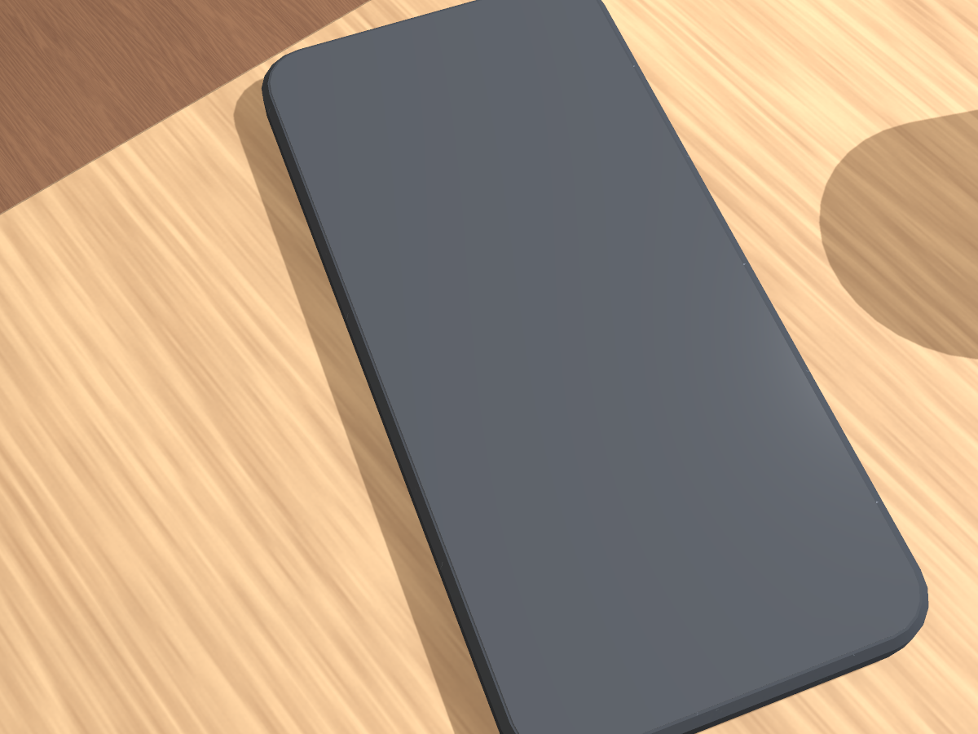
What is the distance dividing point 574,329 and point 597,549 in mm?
43

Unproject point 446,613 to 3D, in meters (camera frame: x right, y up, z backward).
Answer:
(-0.007, -0.042, -0.223)

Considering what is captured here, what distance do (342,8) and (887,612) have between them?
56.13 inches

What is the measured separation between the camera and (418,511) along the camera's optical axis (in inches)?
8.88

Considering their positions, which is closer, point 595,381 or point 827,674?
point 827,674

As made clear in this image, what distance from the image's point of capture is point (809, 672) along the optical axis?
21.1cm

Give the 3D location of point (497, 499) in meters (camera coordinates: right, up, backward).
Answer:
(0.001, -0.023, -0.224)

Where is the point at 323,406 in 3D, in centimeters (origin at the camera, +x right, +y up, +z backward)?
(-3.1, -0.7, -24.2)

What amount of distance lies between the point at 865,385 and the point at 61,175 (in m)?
1.31

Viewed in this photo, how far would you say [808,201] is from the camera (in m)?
0.26

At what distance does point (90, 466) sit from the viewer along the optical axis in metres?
0.24

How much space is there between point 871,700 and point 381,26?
0.545ft

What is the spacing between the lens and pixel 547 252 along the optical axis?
24.8 centimetres

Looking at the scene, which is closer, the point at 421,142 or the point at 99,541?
the point at 99,541

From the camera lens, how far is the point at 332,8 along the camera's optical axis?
60.68 inches

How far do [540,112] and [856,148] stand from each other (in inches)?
2.63

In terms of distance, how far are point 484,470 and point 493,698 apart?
0.04 meters

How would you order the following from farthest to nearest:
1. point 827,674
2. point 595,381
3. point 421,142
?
1. point 421,142
2. point 595,381
3. point 827,674

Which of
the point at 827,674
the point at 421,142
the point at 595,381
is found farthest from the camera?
the point at 421,142

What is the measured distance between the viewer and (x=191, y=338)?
248 millimetres

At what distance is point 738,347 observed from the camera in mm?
239

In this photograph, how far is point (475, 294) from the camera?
9.60 inches

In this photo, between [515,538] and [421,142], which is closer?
[515,538]
